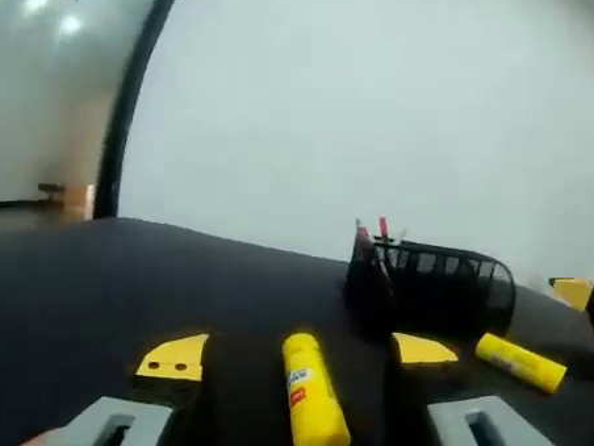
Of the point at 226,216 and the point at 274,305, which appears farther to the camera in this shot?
the point at 226,216

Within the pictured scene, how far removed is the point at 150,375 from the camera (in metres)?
0.072

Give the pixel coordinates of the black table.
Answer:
[28, 307]

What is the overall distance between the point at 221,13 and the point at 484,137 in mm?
872

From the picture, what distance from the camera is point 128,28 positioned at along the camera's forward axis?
0.550m

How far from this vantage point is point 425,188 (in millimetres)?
680

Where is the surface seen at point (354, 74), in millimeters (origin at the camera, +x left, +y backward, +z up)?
(-153, -658, 395)

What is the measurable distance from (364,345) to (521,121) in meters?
0.879

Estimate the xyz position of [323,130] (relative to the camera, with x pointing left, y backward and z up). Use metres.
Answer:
(-0.068, -0.678, 0.233)

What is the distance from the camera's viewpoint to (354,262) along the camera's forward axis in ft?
1.319

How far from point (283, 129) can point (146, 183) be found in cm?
41.4

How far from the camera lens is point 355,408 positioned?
0.159 metres

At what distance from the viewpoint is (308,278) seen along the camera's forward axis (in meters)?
0.485

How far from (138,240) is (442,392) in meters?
0.575

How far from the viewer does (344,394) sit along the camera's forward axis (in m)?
0.176

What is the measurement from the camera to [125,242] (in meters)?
0.457

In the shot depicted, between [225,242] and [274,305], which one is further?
[225,242]

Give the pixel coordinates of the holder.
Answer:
(442, 284)

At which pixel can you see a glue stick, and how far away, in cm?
(313, 396), 13.8 cm
